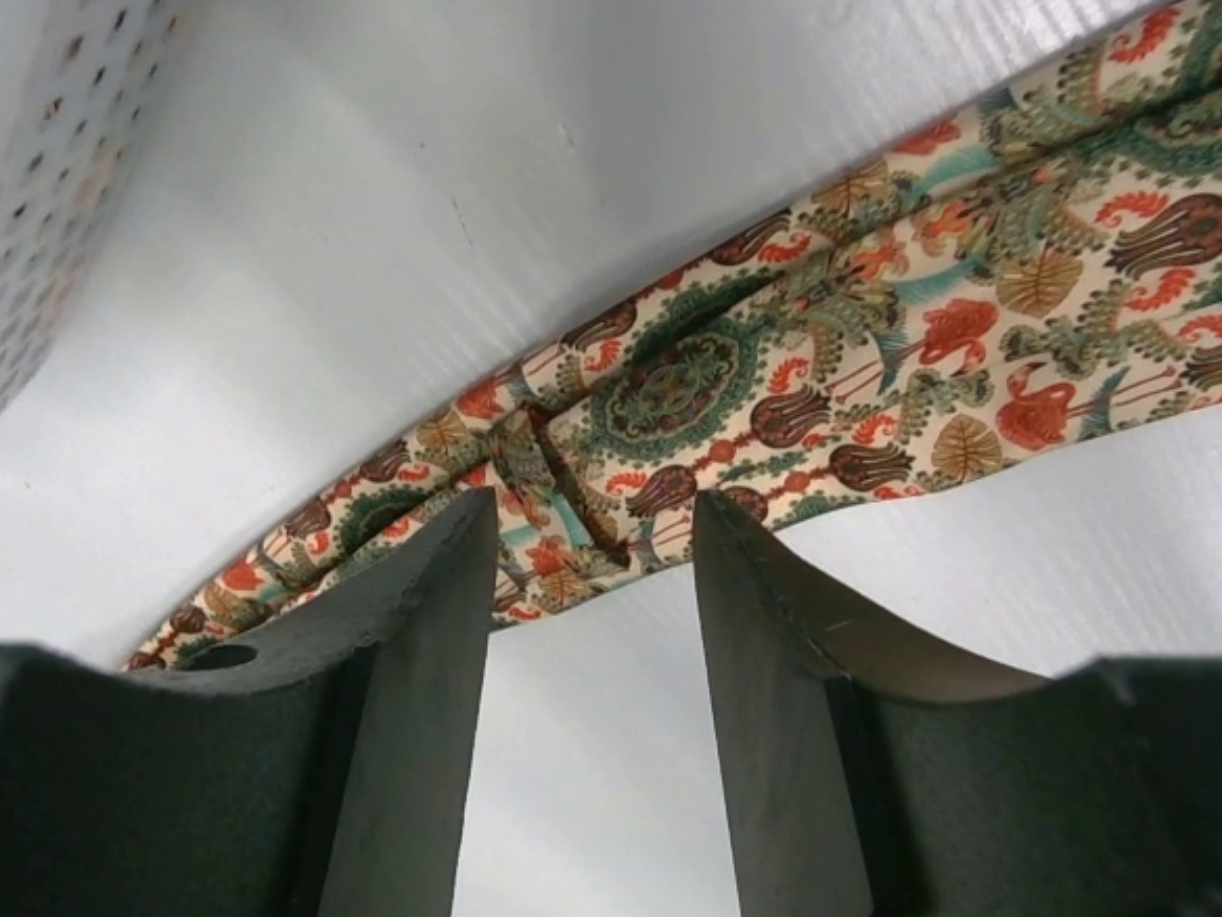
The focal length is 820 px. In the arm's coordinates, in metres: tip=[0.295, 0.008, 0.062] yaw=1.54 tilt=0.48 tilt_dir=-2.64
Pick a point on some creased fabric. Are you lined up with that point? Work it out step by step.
Creased fabric: at (752, 386)
Going straight down, the gripper lands at: (644, 415)
Gap right in the picture ≈ 0.025 m
Gap up in the picture ≈ 0.011 m
Picture right, in the arm's axes = (cos(yaw), sin(yaw)) = (cos(1.54), sin(1.54)) = (0.031, 1.000)
Picture up, in the arm's axes = (-sin(yaw), cos(yaw)) = (-1.000, 0.031)
Move = gap right × picture right + gap up × picture up = 0.025 × (0.031, 1.000) + 0.011 × (-1.000, 0.031) = (-0.010, 0.025) m
New position = tip + move = (0.295, 0.008) + (-0.010, 0.025) = (0.285, 0.033) m
Distance to move = √((-0.010)² + 0.025²) = 0.027 m
Lined up (within 0.02 m)? 0.027 ≥ 0.02, so no
